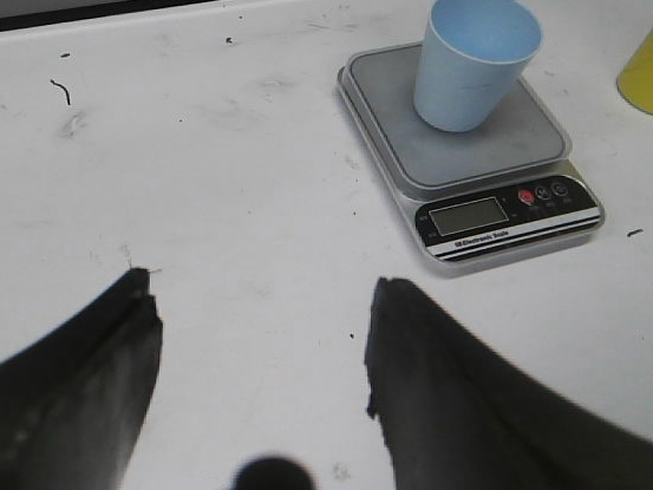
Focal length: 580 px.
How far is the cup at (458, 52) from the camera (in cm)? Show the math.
Actual span ~ 7.1 cm
Edges: (426, 30), (509, 89)
Span in pixels = sqrt((509 - 426)**2 + (89 - 30)**2) = 102 px
Distance = focal length * actual span / span in pixels = 580 * 7.1 / 102 = 40.4 cm
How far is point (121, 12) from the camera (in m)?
0.570
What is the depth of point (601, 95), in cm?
53.2
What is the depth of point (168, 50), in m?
0.532
